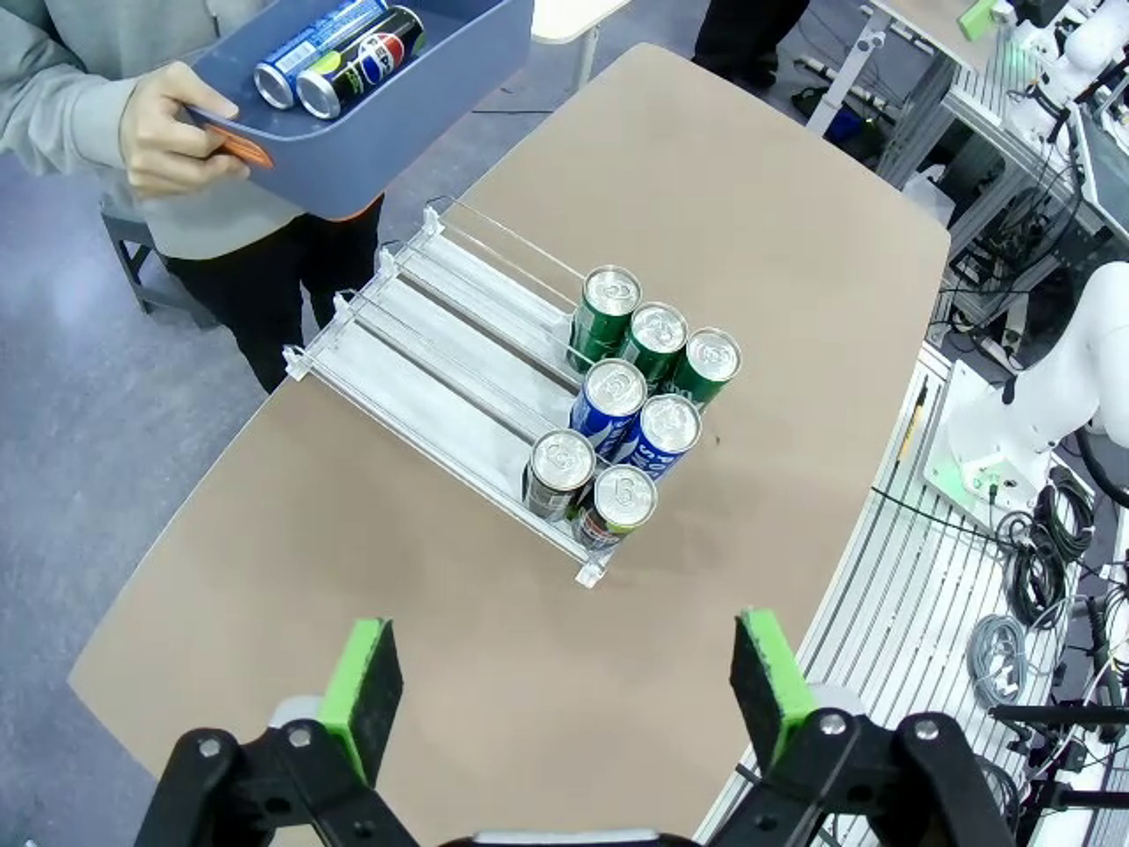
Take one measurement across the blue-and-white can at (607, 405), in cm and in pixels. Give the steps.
Actual size ≈ 4.7 cm
Endpoints: (581, 390), (631, 419)
Size in pixels = √((631 − 581)² + (419 − 390)²) = 58 px
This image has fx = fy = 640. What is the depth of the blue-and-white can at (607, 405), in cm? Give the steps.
Depth = focal length × actual size ÷ size in pixels = 640 × 4.7 ÷ 58 = 51.9 cm
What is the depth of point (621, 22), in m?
2.288
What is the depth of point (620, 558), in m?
0.607
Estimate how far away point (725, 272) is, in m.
0.750
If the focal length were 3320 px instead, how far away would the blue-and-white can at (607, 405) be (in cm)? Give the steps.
Depth = focal length × actual size ÷ size in pixels = 3320 × 4.7 ÷ 58 = 269.0 cm
